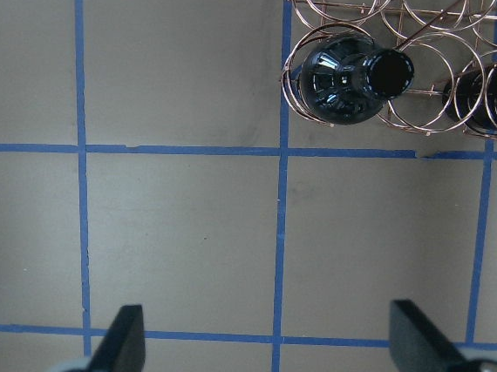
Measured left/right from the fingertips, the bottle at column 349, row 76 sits 2.6 inches to the right.
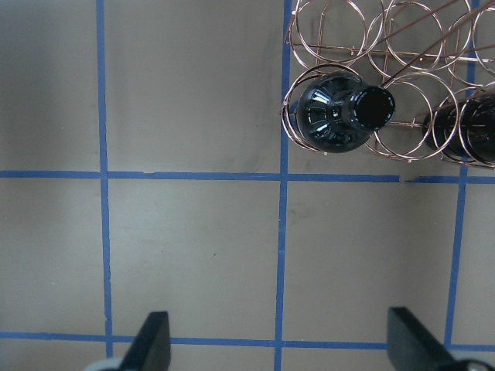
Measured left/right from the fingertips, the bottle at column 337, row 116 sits 2.2 inches to the right.
